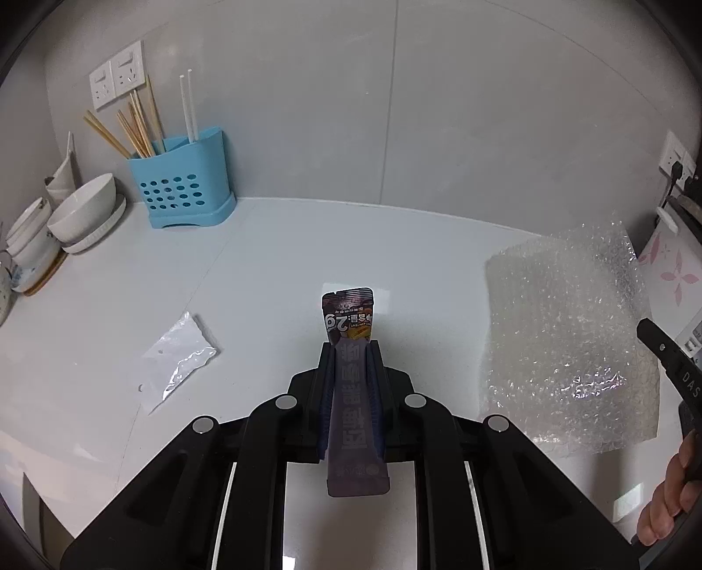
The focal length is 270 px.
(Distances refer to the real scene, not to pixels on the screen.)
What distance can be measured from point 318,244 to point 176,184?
0.226 meters

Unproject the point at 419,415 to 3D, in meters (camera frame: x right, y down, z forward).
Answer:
(0.022, 0.039, 0.074)

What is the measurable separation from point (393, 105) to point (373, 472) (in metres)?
0.357

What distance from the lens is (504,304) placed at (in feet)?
0.894

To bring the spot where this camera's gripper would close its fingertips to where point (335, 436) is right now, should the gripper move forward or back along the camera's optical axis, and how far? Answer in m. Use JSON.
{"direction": "back", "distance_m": 0.040}

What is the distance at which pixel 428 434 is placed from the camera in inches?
2.59

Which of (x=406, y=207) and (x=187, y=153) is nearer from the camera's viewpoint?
(x=187, y=153)

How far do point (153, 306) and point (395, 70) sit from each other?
0.399 meters

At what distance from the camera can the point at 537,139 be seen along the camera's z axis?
26.2cm

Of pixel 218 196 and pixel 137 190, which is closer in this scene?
pixel 218 196

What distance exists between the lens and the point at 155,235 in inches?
13.65

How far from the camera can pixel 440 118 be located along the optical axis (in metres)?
0.279

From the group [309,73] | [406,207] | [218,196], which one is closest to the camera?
[309,73]

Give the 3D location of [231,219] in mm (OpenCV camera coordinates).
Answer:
(-176, -104, 369)

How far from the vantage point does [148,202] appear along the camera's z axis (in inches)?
12.76

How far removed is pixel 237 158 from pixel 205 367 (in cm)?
30.4

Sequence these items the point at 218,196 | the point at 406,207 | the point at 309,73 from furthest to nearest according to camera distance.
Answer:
the point at 406,207, the point at 218,196, the point at 309,73

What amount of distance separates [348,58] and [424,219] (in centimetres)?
24.9

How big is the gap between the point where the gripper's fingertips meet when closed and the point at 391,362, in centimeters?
10.6

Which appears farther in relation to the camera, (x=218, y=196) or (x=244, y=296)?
(x=218, y=196)

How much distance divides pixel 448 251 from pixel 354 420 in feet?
0.922

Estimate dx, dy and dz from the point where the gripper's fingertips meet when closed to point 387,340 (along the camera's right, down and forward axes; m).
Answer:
(0.036, 0.012, 0.111)

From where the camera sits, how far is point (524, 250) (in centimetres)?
34.3

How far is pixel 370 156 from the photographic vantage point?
0.335 m

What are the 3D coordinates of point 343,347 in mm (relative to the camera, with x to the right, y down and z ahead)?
(-2, 29, 130)

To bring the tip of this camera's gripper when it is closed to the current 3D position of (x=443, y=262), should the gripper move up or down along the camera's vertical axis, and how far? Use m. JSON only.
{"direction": "up", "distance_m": 0.066}

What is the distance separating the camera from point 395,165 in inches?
13.41
